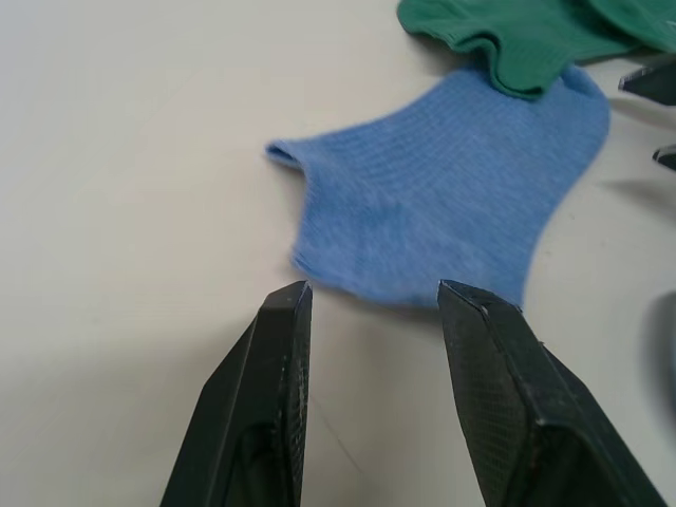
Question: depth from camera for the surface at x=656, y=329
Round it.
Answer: 0.16 meters.

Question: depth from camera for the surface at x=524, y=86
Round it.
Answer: 0.20 meters.

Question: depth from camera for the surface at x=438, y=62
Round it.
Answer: 0.22 meters.

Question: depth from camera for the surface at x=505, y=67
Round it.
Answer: 0.20 meters.

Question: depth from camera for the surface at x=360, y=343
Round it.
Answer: 0.12 meters.

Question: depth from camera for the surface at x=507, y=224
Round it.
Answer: 0.17 meters.

